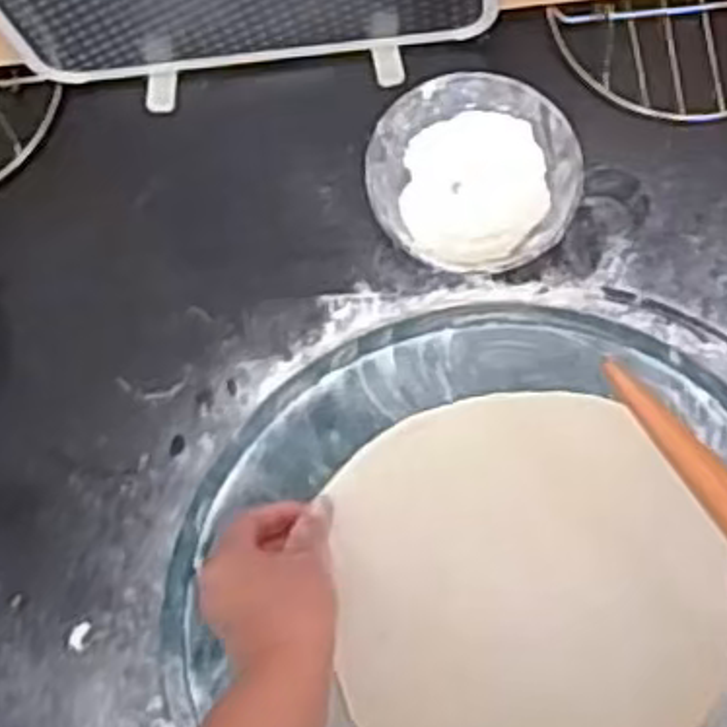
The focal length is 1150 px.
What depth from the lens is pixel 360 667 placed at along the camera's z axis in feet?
2.029

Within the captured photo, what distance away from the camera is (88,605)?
2.202 ft

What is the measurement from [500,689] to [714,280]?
266 millimetres

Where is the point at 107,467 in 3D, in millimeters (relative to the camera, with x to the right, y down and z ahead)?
(-144, 58, 683)

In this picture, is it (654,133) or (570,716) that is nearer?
(570,716)

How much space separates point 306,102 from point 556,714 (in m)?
0.394

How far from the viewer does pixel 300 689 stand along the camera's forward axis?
0.523 metres

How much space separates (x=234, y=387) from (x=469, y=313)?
0.144m

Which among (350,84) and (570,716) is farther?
(350,84)

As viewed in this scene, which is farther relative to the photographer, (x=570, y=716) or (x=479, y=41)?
(x=479, y=41)

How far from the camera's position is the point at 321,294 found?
698mm

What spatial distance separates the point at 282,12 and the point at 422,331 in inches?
8.69

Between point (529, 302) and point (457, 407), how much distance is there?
0.296ft

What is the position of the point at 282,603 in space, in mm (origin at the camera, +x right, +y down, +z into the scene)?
(-36, 110, 546)

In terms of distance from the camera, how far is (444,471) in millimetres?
630

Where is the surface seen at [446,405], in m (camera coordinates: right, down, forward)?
(0.047, 0.023, 0.646)

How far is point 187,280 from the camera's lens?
707 millimetres

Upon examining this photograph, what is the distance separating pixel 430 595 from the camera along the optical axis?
622 mm

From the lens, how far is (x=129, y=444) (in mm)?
687

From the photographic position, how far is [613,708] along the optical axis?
612 millimetres

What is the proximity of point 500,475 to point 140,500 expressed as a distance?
0.684 ft
